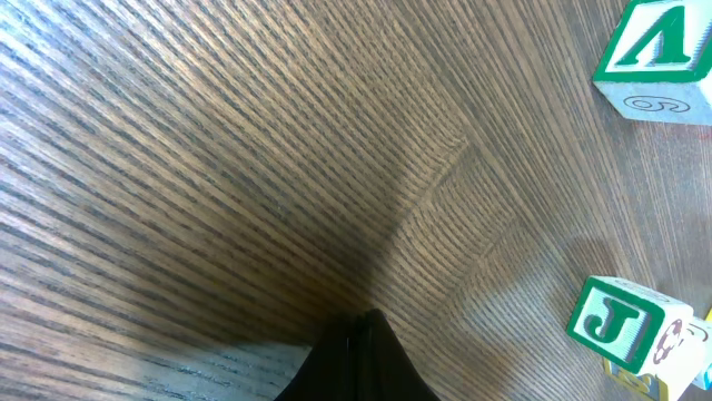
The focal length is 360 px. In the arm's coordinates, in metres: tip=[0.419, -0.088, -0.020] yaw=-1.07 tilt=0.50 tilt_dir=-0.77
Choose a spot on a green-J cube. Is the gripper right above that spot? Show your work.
Green-J cube: pixel (629, 322)
Going straight down, the gripper lands at: (349, 322)
Error right in the picture ≈ 0.116 m
Error up in the picture ≈ -0.027 m
Picture right, in the arm's axes = (cos(yaw), sin(yaw)) = (cos(-1.07), sin(-1.07)) = (0.480, -0.877)
Picture up, in the arm's axes = (-sin(yaw), cos(yaw)) = (0.877, 0.480)
Move = error right * picture right + error up * picture up = 0.116 * (0.480, -0.877) + (-0.027) * (0.877, 0.480) = (0.032, -0.115) m
New position = tip + move = (0.419, -0.088) + (0.032, -0.115) = (0.451, -0.203) m
Distance to move = sqrt(0.032^2 + (-0.115)^2) = 0.119 m
Lined up (within 0.02 m)? 0.119 >= 0.02, so no
